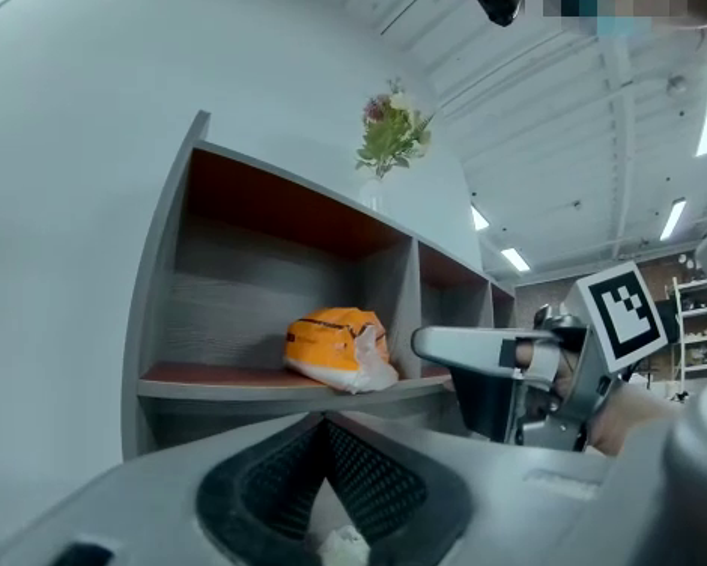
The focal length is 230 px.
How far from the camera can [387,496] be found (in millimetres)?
57

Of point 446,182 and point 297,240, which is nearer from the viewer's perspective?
point 297,240

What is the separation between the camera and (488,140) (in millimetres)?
1890

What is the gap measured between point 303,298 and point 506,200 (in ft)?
10.845

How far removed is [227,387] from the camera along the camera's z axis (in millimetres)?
145

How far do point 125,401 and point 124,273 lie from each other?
0.625 feet

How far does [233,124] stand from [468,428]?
21.55 inches

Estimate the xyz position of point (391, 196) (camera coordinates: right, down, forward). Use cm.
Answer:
(9.8, -21.5, 55.9)

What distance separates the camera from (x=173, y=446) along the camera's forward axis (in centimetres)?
17.7

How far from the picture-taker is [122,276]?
19.4cm

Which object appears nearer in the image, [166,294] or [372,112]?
[166,294]

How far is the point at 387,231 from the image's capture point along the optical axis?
324 mm

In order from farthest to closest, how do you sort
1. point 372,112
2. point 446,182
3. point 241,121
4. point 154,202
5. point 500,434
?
point 446,182 → point 372,112 → point 241,121 → point 154,202 → point 500,434

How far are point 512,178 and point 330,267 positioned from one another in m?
2.915

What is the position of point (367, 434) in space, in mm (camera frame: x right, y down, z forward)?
(7, 60, 80)

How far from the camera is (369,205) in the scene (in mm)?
382

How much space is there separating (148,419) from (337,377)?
18.6 centimetres

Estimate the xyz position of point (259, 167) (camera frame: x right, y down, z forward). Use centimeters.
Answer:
(-8.8, -11.6, 20.0)

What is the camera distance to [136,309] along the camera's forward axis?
0.113m

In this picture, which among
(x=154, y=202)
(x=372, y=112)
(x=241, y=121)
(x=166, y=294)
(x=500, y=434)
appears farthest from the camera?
(x=372, y=112)

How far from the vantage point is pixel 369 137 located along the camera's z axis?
1.265 feet

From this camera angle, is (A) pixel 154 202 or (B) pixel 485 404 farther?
(A) pixel 154 202

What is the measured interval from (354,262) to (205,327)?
27.4 centimetres
